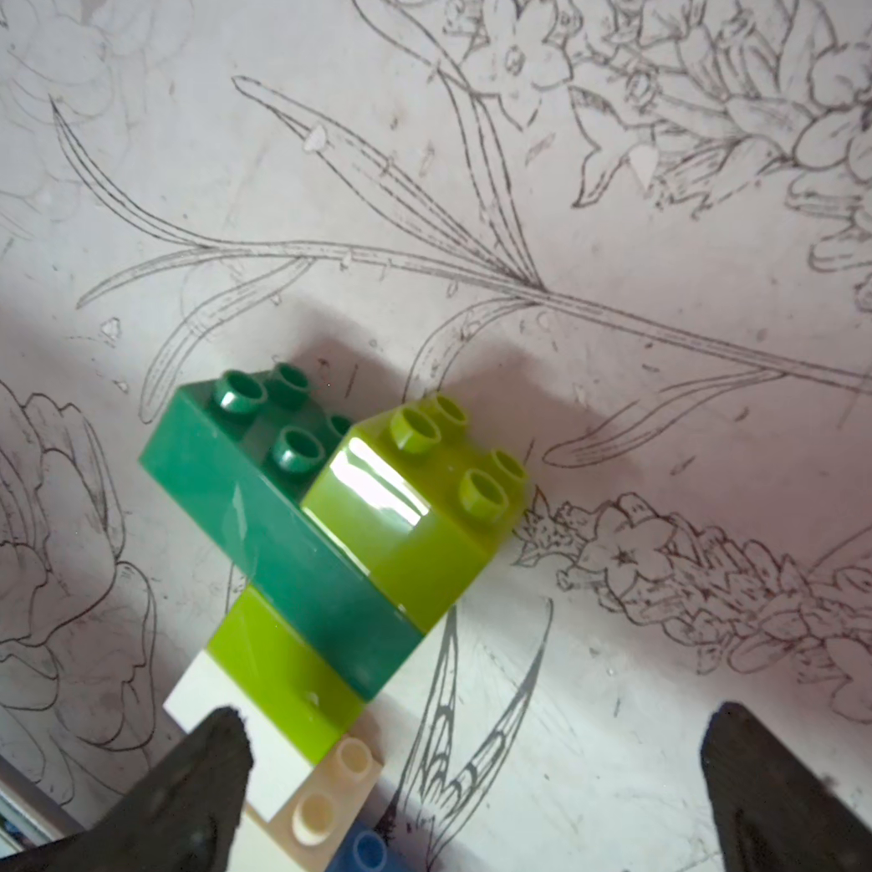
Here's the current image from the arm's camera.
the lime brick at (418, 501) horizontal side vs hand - left
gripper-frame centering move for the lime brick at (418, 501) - 10 mm left, 34 mm up
